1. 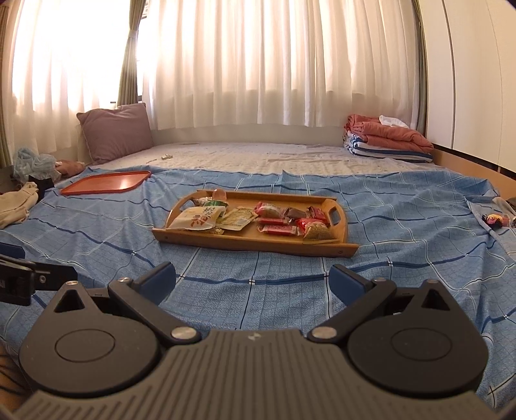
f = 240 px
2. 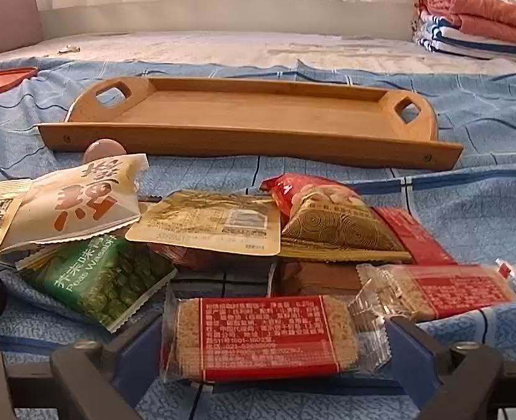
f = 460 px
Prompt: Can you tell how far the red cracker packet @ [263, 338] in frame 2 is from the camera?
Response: That's 15.6 cm.

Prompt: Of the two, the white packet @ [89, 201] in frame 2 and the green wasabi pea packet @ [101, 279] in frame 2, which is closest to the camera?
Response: the green wasabi pea packet

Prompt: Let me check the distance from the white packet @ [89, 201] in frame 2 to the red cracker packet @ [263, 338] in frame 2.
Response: 11.3 cm or so.

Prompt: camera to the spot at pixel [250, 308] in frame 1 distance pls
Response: Its depth is about 28.4 cm.

